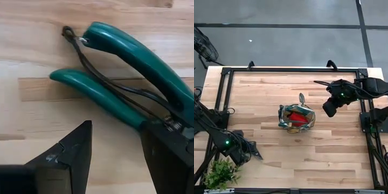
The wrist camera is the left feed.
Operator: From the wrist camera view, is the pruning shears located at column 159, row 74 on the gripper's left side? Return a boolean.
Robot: false
